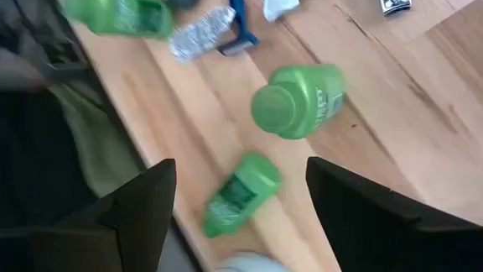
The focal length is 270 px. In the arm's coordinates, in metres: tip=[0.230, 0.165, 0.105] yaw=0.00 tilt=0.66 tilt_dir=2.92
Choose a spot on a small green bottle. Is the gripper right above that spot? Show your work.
Small green bottle: at (116, 11)
Spot straight below the gripper: (329, 117)
Offset right in the image ~ -0.144 m
Offset up in the image ~ 0.078 m
Image right, in the arm's axes = (cos(yaw), sin(yaw)) = (cos(0.00), sin(0.00)) = (1.000, 0.000)
Image up, in the arm's axes = (-sin(yaw), cos(yaw)) = (0.000, 1.000)
Move = offset right * image right + offset up * image up = -0.144 * (1.000, 0.000) + 0.078 * (0.000, 1.000) = (-0.144, 0.078) m
Target = tip + move = (0.230, 0.165) + (-0.144, 0.078) = (0.086, 0.243) m
Length of the move = sqrt((-0.144)**2 + 0.078**2) = 0.164 m
Lined up (within 0.02 m)? 0.164 >= 0.02, so no
